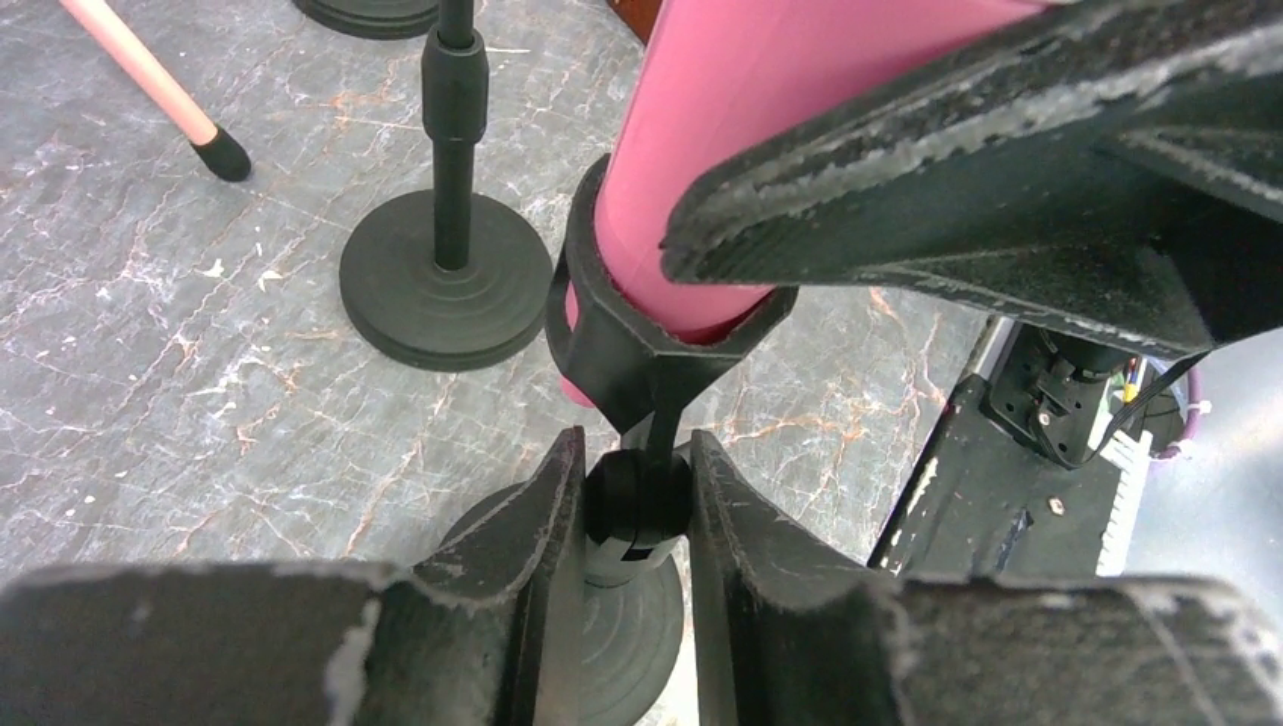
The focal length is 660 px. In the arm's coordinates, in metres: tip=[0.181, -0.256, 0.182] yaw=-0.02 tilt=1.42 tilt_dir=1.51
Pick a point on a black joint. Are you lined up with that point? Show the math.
Black joint: at (456, 67)
Spot straight below the gripper: (643, 446)
Offset right in the picture ≈ -0.062 m
Offset up in the picture ≈ 0.147 m
Picture right, in the arm's axes = (cos(yaw), sin(yaw)) = (cos(-0.02), sin(-0.02)) = (1.000, -0.020)
Picture up, in the arm's axes = (-sin(yaw), cos(yaw)) = (0.020, 1.000)
Move = offset right * picture right + offset up * picture up = -0.062 * (1.000, -0.020) + 0.147 * (0.020, 1.000) = (-0.059, 0.148) m
Goal = tip + move = (0.181, -0.256) + (-0.059, 0.148) = (0.122, -0.108) m
Length of the move = sqrt((-0.059)^2 + 0.148^2) = 0.159 m
Lined up (within 0.02 m)? 0.159 >= 0.02, so no
